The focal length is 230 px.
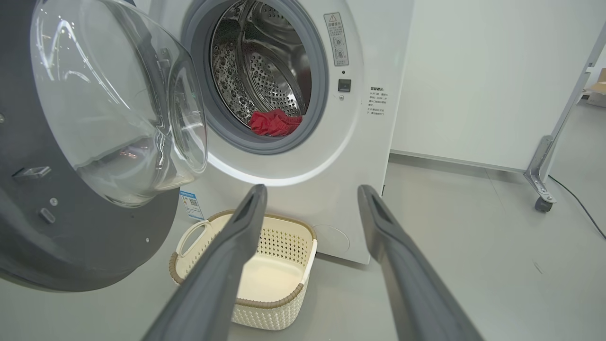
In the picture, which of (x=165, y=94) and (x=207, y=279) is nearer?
(x=207, y=279)

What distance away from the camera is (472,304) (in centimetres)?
51.1

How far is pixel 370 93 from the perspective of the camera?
0.367 metres

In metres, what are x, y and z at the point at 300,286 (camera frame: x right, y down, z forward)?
(-0.002, 0.203, 0.401)

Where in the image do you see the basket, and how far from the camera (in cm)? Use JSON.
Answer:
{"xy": [270, 317], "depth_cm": 41.5}

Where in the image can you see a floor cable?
(582,208)

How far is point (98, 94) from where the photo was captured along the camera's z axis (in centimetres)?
20.7

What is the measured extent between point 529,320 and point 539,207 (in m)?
0.489

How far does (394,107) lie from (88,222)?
0.405 metres

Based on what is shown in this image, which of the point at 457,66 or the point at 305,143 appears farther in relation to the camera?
the point at 457,66

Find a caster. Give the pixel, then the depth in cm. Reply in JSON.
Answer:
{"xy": [540, 202], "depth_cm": 76.8}

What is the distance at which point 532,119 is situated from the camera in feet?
2.532

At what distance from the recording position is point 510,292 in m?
0.533

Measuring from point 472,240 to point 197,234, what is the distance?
2.490 feet

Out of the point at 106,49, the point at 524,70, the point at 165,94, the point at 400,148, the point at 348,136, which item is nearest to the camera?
the point at 106,49

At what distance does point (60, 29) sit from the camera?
185 millimetres

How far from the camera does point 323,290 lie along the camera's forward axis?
0.547 m

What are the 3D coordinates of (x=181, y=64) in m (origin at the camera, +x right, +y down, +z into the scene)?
(-0.176, -0.154, 0.339)

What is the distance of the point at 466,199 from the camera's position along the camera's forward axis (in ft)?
2.761

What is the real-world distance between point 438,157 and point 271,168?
0.779 metres
